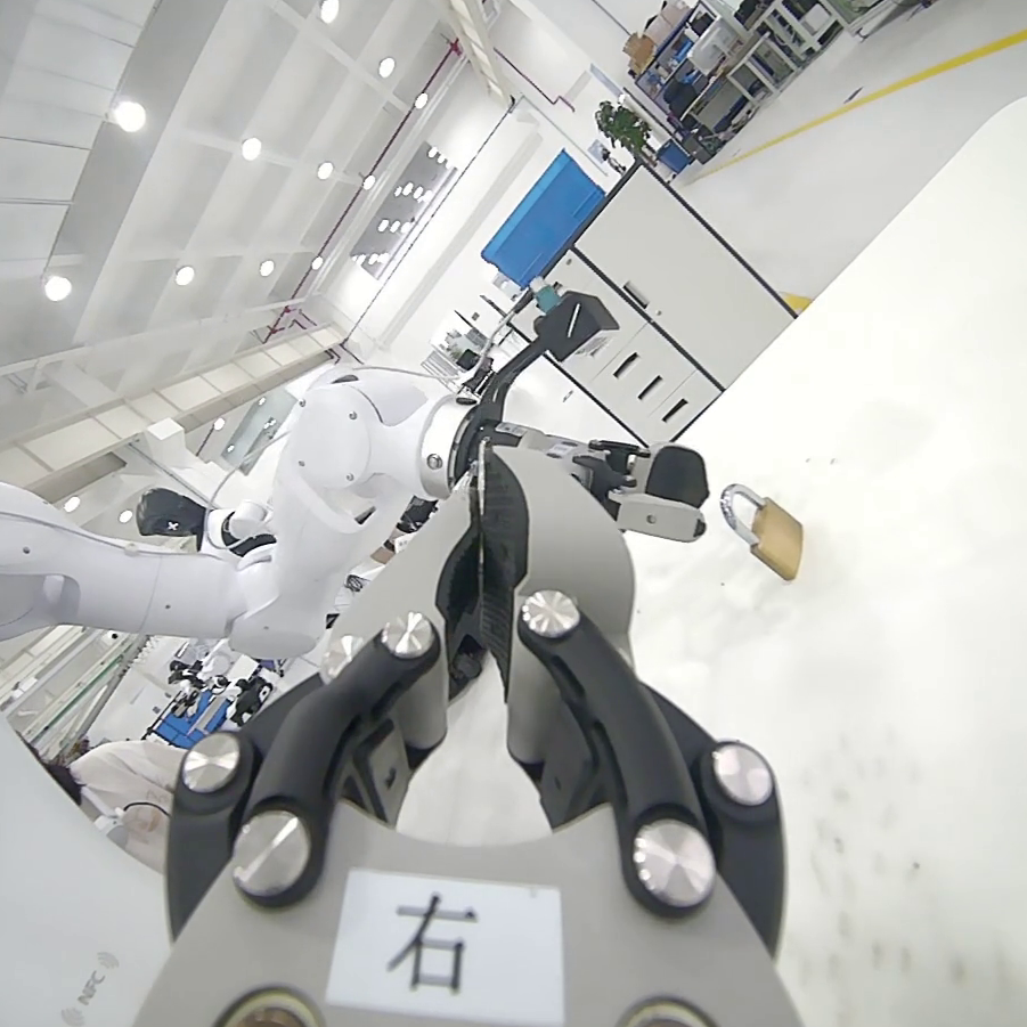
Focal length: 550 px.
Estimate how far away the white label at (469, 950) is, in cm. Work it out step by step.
Physical span ≈ 2.2 cm
Endpoints: (336, 937), (562, 960)
Span in the image = √((562 − 336)² + (960 − 937)²) = 227 px
Depth = focal length × physical span ÷ span in the image = 550 × 2.2 ÷ 227 = 5.3 cm
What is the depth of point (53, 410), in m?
4.826
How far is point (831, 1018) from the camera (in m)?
0.167
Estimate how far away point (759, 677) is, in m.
0.301
